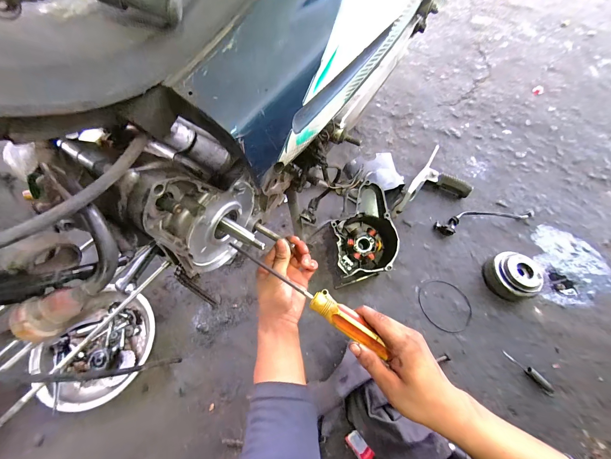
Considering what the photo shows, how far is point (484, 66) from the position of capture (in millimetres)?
1028

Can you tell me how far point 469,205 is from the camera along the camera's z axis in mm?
714

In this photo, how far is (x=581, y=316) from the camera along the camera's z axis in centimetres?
58.6

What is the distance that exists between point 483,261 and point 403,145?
406mm

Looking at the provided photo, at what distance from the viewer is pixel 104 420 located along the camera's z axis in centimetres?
46.0

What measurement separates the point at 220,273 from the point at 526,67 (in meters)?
1.392

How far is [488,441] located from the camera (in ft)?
0.843

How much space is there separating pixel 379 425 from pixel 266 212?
39.3 cm

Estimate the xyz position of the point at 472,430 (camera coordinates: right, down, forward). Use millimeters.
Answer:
(169, 202, 260)

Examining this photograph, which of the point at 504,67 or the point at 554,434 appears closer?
the point at 554,434

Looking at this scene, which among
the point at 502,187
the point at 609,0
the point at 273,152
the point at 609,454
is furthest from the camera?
the point at 609,0

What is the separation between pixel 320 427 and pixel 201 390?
232mm

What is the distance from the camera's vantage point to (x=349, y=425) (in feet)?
1.559

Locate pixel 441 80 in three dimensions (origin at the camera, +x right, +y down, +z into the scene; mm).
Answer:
(515, -565, 975)

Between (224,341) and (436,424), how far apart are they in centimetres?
40.2

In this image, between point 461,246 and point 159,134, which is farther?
point 461,246

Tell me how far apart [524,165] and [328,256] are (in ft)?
2.273

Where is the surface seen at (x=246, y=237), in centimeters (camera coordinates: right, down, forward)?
(-7.1, 1.0, 31.1)

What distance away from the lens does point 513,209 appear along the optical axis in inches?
28.26

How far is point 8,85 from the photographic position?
0.383ft

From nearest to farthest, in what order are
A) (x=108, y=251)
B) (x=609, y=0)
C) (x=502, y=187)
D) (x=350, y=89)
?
(x=108, y=251)
(x=350, y=89)
(x=502, y=187)
(x=609, y=0)

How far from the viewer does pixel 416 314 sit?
575 mm

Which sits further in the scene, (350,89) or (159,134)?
(350,89)
